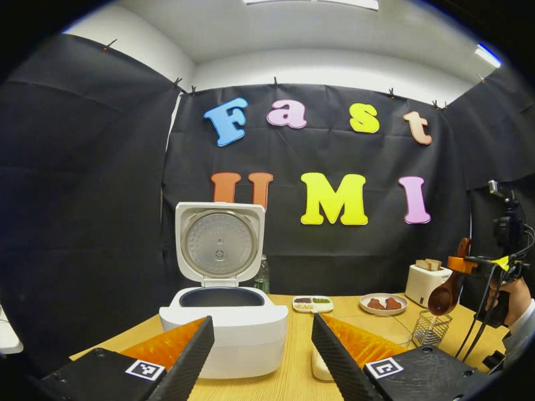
- Is the lid near [218, 233] more than 37 centimetres wide, edge to edge?
- No.
